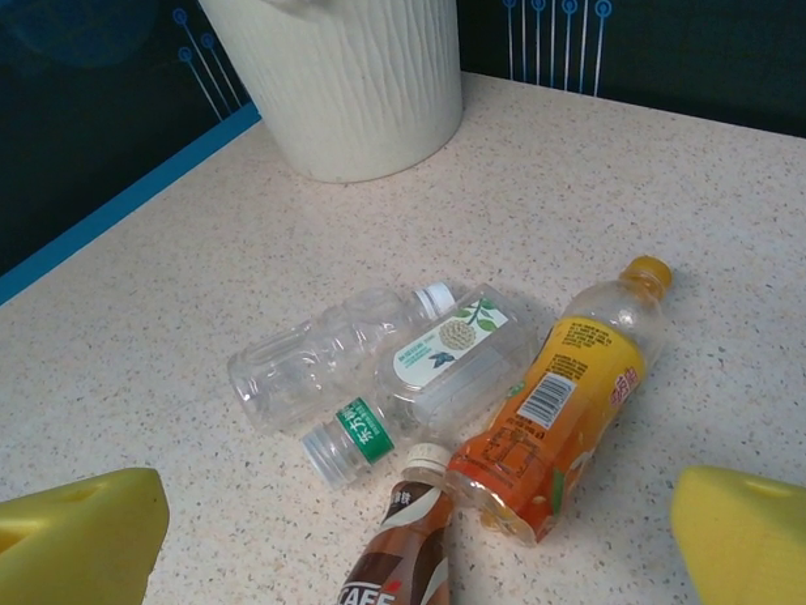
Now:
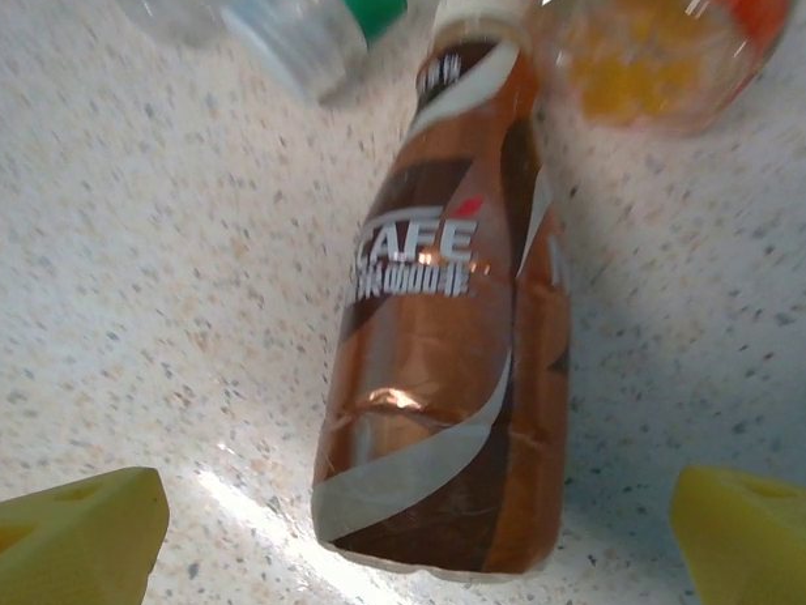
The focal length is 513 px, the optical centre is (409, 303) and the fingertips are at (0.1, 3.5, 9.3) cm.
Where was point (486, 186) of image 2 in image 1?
[405, 574]
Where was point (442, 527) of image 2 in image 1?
out of view
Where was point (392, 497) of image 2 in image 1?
out of view
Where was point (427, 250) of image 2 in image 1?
out of view
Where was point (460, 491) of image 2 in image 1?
out of view
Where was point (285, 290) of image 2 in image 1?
[299, 600]
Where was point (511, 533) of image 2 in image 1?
out of view
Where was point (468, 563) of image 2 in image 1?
out of view
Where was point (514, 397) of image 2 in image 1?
out of view
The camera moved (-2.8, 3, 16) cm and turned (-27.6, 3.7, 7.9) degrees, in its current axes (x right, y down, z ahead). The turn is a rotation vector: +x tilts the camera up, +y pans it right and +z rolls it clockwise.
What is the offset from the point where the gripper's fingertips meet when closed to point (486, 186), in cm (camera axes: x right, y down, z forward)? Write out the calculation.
Match in image 1: (405, 574)
Lens distortion: small
Corrected for the turn = (405, 574) rotated by (27.6, -3.7, -7.9) degrees = (391, 306)
Shift in y = 306 - 186 = 120 px
Pixels from centre = 306 - 303 = 3 px
Depth = (focal length × move down - pixels from centre × move ahead) / shift = (513 × 3 - 3 × 16) / 120 = (1539 - 48) / 120 = 1491 / 120 = 12.4 cm
Right of the camera = (x - centre x) × depth / focal length = (486 - 409) × 12.4 / 513 = 1.9 cm
Down from the camera = (y - centre y) × depth / focal length = (186 - 303) × 12.4 / 513 = -2.8 cm
Offset = (right, down, depth) - fingertips = (1.9, -2.8, 12.4) - (0.1, 3.5, 9.3) = (1.8, -6.3, 3.1) cm
Between the fingers? no
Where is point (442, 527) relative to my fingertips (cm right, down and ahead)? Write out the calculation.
Match in image 1: out of view, so can't triangulate
Depth ≈ 9.6 cm
Right of the camera = (x - centre x) × depth / focal length = (442 - 409) × 9.6 / 513 = 0.6 cm
Down from the camera = (y - centre y) × depth / focal length = (527 - 303) × 9.6 / 513 = 4.2 cm
Offset = (right, down, depth) - fingertips = (0.6, 4.2, 9.6) - (0.1, 3.5, 9.3) = (0.5, 0.7, 0.3) cm
Between the fingers? yes
